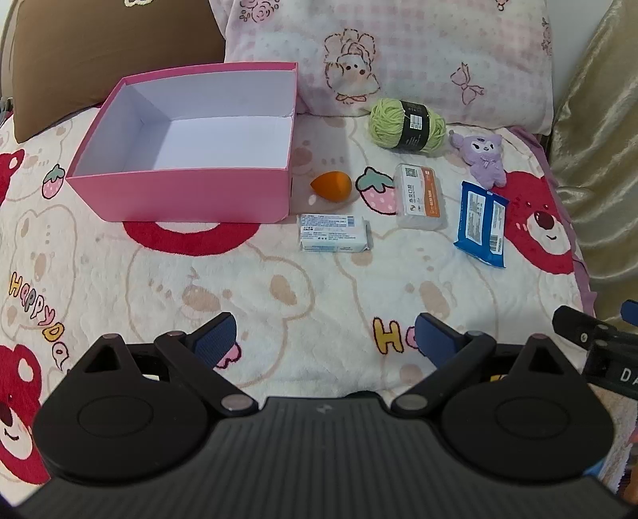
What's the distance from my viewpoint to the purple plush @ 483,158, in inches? 16.6 in
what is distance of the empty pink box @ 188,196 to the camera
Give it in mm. 305 mm
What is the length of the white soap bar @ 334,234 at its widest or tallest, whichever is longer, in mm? 85 mm
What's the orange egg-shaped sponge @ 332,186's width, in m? 0.055 m
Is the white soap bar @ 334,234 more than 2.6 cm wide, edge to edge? yes
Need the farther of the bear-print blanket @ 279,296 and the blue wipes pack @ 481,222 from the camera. the blue wipes pack
